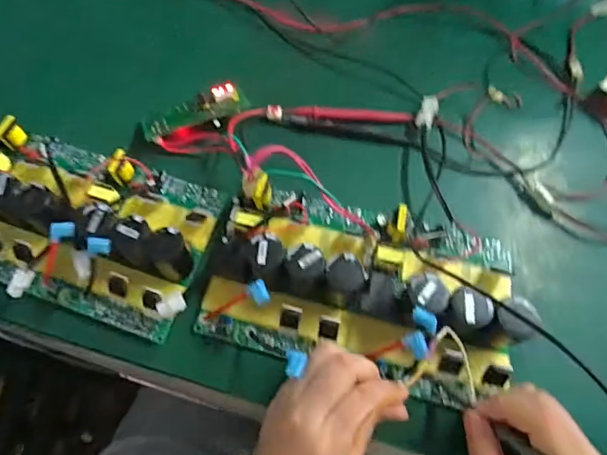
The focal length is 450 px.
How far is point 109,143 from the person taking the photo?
19.63 inches

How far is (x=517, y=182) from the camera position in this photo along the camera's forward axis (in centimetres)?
43.1

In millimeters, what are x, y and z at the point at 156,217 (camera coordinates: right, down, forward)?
(-136, -11, 407)

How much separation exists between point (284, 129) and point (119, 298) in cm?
21.9

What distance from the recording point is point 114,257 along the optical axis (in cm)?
36.3

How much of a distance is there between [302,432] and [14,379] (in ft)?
1.812

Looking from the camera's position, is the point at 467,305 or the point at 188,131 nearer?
the point at 467,305

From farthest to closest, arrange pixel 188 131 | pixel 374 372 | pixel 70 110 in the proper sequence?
pixel 70 110, pixel 188 131, pixel 374 372

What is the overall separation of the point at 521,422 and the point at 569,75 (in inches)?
13.81

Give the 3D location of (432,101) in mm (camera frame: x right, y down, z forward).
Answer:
(128, -128, 446)

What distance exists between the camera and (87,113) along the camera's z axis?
49.7 centimetres

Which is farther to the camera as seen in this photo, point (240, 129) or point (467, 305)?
point (240, 129)

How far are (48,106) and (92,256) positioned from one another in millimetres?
243

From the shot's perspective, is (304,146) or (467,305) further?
(304,146)

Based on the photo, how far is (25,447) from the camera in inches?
28.67

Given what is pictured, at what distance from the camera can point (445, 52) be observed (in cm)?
48.7

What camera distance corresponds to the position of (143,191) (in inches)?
15.86

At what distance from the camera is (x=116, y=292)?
0.372 meters

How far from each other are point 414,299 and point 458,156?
17.0cm

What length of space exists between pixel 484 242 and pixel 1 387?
66.0cm

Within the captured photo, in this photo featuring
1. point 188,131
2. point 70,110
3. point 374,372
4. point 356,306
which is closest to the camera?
point 374,372

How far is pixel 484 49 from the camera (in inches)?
19.13

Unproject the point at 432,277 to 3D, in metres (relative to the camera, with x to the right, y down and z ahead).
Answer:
(0.093, 0.034, 0.347)
